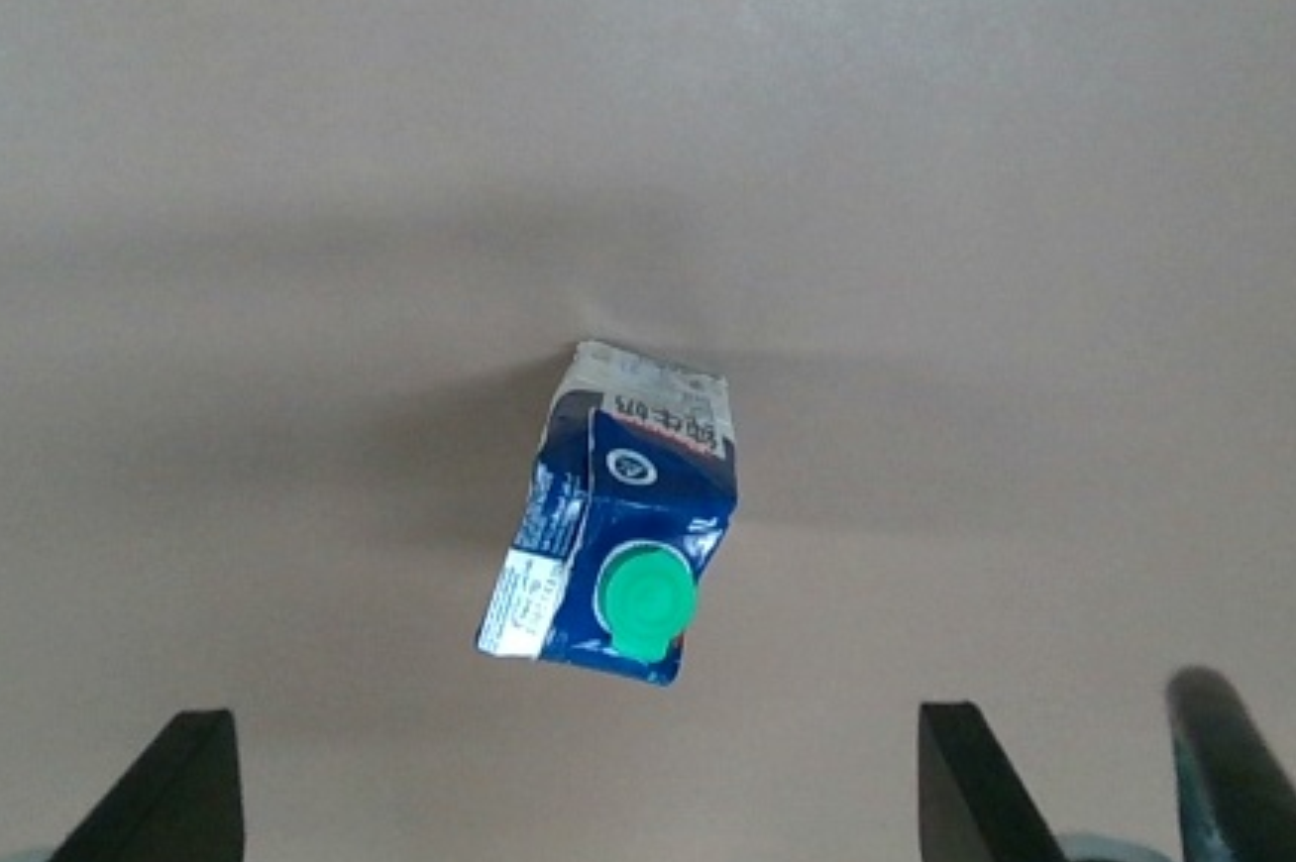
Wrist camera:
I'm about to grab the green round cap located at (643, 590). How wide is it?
3.1 cm.
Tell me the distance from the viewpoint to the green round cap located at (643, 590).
36.9 cm.
